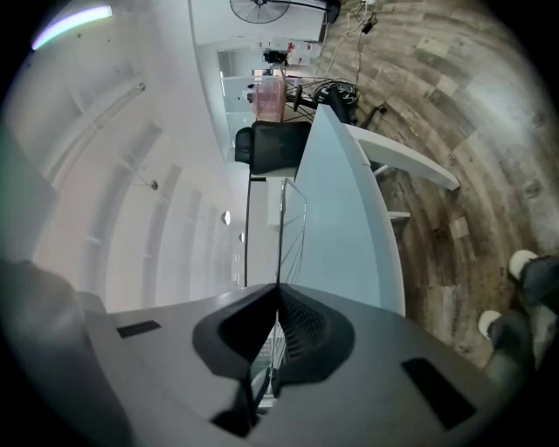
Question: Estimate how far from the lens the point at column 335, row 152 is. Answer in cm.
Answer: Around 18cm

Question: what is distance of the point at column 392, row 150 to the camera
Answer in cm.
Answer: Around 22cm

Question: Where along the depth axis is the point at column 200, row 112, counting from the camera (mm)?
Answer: Around 2035mm

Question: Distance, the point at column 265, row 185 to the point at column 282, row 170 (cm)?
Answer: Around 19cm

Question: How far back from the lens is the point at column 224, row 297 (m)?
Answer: Around 0.08m

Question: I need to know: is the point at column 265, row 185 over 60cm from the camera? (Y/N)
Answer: Y

